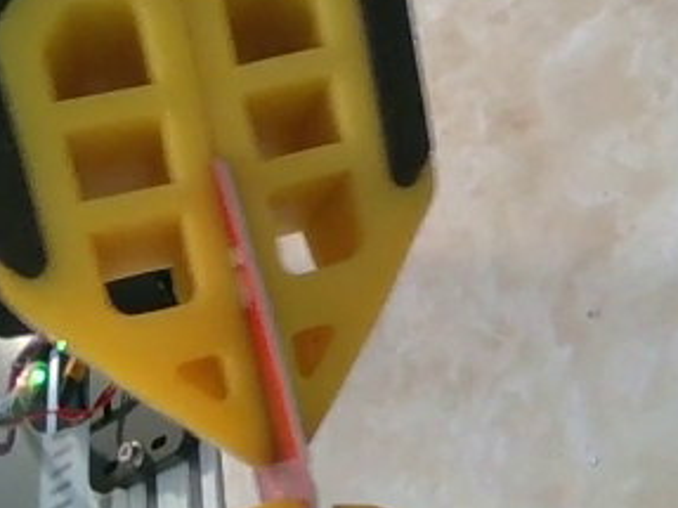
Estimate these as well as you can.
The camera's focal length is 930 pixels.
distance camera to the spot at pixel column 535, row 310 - 389 mm
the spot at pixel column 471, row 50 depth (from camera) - 477 mm
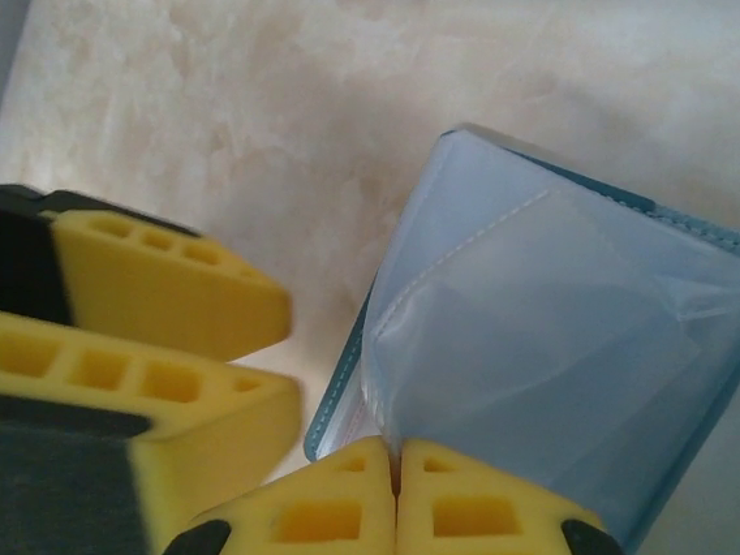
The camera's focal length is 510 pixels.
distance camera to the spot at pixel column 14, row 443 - 72 mm
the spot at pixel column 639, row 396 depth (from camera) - 102 mm
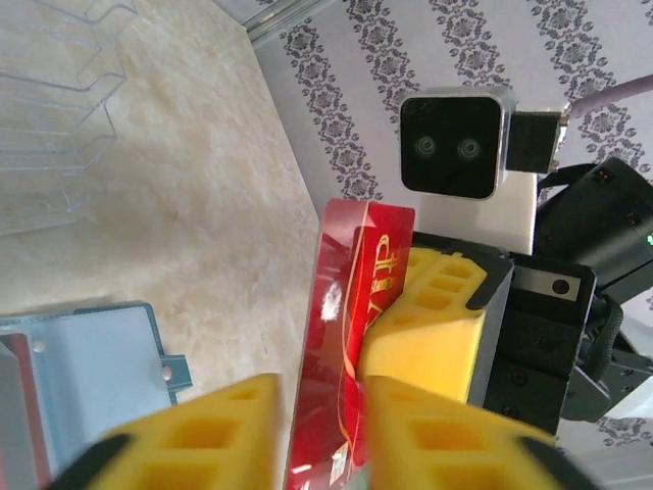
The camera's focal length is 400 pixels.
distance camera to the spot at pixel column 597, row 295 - 228 mm
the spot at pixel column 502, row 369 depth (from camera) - 163 mm
